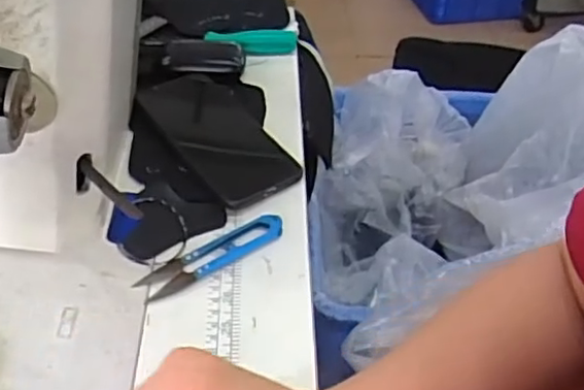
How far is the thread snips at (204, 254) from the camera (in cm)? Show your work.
Edges: (135, 287), (278, 215)
Real size ≈ 11.9 cm
Apparent size = √((278 − 135)² + (287 − 215)²) = 160 px
Focal length ≈ 650 px
Depth = focal length × real size ÷ apparent size = 650 × 11.9 ÷ 160 = 48.3 cm
